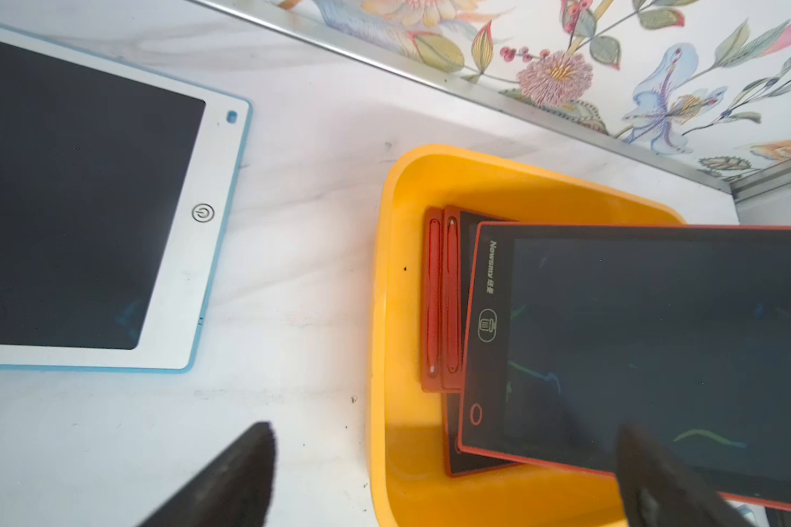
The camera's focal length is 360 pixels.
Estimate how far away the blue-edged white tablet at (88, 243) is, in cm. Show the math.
Actual size ≈ 19.0 cm
Edge pixels: (85, 366), (93, 55)
Size in pixels = √((93 − 85)² + (366 − 55)²) = 311 px
Depth = focal length × actual size / size in pixels = 360 × 19.0 / 311 = 22.0 cm
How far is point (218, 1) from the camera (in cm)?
30.8
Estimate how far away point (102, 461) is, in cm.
19.4
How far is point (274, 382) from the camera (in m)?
0.24
